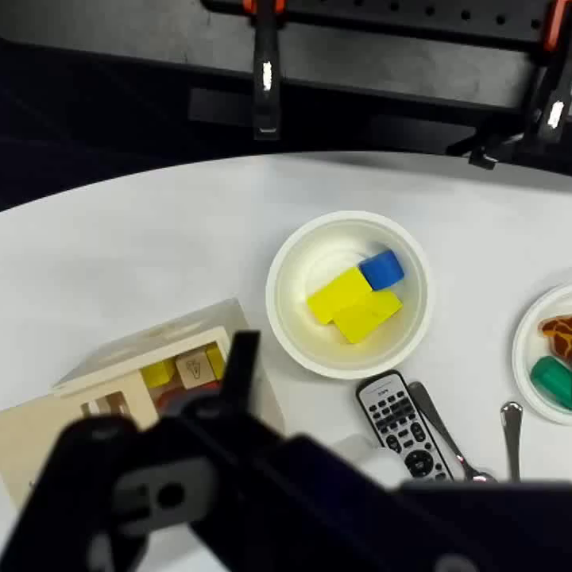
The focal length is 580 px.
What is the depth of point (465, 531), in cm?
8.2
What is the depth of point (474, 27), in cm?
43.8
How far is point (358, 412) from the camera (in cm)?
60.2
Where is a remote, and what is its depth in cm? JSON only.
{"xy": [402, 425], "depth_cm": 57.9}
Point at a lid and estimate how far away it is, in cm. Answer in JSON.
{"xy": [32, 429], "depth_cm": 44.8}
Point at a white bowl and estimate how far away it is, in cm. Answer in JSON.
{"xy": [310, 267], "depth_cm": 58.0}
